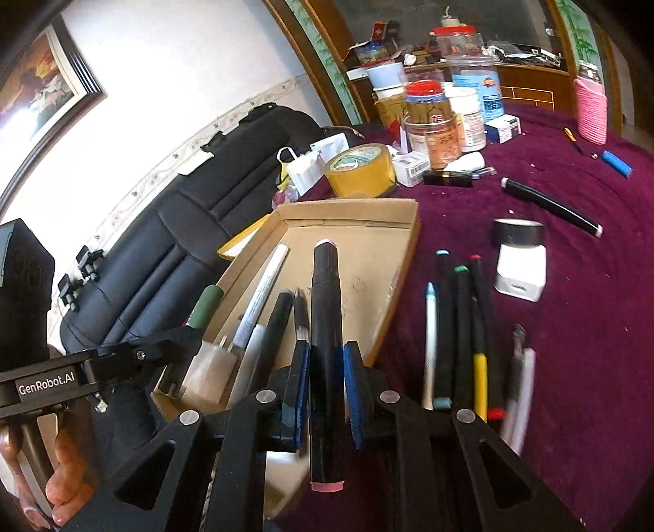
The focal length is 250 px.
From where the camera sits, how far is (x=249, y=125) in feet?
3.687

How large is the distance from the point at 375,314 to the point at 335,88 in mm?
1720

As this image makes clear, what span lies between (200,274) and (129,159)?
75.7 centimetres

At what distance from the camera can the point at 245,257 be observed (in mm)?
317

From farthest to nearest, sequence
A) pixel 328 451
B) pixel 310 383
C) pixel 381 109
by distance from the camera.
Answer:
pixel 381 109 > pixel 310 383 > pixel 328 451

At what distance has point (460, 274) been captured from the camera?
0.200 meters

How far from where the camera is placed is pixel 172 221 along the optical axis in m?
0.941

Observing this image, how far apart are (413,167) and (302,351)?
0.308 m

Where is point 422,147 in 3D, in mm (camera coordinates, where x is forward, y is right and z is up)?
(308, 145, 196)

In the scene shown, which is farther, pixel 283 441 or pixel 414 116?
pixel 414 116

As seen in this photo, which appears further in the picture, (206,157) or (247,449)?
(206,157)

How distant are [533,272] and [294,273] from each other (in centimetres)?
25.3

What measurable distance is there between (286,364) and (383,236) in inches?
6.71

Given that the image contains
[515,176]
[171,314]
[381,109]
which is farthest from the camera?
[171,314]

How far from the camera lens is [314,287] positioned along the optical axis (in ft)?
0.481

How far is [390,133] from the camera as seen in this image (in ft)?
1.228

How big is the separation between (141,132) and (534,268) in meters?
1.540

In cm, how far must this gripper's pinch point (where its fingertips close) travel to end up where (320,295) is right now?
3.1

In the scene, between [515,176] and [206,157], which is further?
[206,157]

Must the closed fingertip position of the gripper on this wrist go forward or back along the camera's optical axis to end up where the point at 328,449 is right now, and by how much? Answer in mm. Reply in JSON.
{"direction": "back", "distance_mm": 36}

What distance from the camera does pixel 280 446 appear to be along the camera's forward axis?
2.51 inches

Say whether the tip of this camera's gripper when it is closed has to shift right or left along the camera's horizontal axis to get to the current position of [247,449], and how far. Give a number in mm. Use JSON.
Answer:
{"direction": "left", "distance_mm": 21}

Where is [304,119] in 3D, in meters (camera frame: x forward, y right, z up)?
(1.287, -0.114, 0.981)

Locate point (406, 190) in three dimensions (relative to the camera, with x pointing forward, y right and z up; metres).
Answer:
(0.332, 0.120, 0.132)

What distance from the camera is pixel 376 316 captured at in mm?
214

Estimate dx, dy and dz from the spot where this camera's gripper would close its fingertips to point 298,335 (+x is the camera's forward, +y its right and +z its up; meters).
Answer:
(0.093, -0.024, -0.012)

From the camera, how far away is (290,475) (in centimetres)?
15.1
